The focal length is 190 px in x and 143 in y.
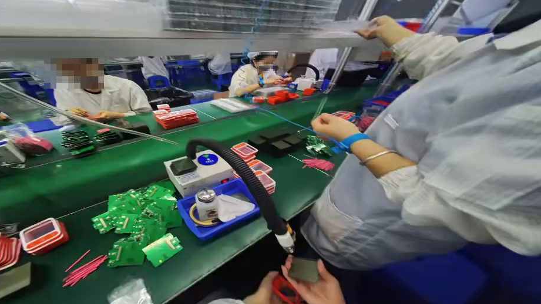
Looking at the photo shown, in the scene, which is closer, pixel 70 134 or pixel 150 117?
pixel 70 134

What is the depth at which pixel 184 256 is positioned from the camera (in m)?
0.372

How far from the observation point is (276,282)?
45.8 centimetres

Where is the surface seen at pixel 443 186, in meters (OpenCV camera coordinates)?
(0.193, 0.053, 0.269)

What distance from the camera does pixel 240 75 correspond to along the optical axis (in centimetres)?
143.7

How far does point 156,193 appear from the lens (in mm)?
474

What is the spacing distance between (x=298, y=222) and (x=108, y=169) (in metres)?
0.777

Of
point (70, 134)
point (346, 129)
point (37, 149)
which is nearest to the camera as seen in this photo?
point (346, 129)

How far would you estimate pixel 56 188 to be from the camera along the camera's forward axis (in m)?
0.525

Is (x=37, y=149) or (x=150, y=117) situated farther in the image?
(x=150, y=117)

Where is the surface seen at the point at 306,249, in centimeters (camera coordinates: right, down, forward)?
(13.4, 50.5, 77.7)

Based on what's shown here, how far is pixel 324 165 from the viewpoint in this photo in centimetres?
76.4

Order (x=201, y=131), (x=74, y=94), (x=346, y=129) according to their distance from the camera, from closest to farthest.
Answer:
(x=346, y=129)
(x=74, y=94)
(x=201, y=131)

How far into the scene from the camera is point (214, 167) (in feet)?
1.660

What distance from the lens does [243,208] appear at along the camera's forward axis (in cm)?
51.6

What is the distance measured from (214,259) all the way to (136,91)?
1154mm

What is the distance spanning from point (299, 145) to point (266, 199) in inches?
19.25

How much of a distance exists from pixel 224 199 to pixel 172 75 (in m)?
4.686

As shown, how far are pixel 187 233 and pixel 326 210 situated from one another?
371 mm

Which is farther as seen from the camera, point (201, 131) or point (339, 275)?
point (201, 131)

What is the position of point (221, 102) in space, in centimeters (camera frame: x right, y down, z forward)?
(-33.3, -44.6, 124.6)

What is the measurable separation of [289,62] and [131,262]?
4.762 metres

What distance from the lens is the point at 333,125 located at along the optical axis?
418 millimetres
